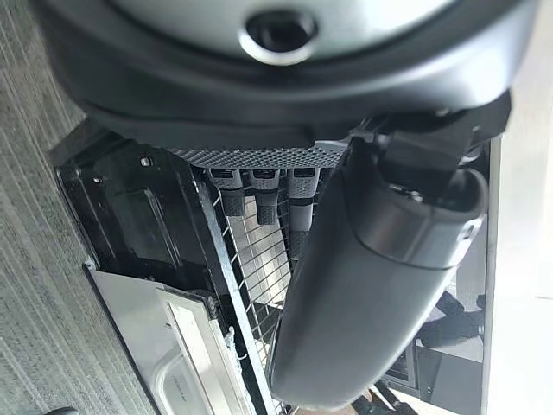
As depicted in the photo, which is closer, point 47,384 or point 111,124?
point 111,124

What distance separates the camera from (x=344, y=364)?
87 millimetres

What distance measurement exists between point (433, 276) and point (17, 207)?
0.744m

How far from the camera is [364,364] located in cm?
8.6

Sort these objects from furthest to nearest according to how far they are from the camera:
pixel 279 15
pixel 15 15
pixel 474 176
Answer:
1. pixel 15 15
2. pixel 474 176
3. pixel 279 15

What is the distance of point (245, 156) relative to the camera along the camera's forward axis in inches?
4.30

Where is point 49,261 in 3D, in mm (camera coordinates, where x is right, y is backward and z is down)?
(-522, -568, 95)

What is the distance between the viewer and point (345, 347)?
0.085 meters

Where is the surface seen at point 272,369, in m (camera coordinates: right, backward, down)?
(-0.006, -0.101, 0.059)

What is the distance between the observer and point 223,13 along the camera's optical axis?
0.042 metres

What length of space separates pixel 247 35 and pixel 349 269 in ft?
0.191

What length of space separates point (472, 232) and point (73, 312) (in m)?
0.797

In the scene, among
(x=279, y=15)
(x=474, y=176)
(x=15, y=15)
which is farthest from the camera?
(x=15, y=15)

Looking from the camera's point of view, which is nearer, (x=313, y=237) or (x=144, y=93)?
(x=144, y=93)

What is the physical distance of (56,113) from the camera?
22.20 inches

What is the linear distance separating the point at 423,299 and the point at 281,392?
67 mm

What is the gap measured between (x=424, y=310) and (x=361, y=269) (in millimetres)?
23

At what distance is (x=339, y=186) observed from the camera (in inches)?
2.77

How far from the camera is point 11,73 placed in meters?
0.501

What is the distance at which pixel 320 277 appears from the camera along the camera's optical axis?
0.255ft

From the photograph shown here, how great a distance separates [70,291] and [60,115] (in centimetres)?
39.5

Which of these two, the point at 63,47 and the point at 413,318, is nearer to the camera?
the point at 63,47

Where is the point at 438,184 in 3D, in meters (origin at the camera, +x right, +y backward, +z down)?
(0.035, -0.060, -0.008)
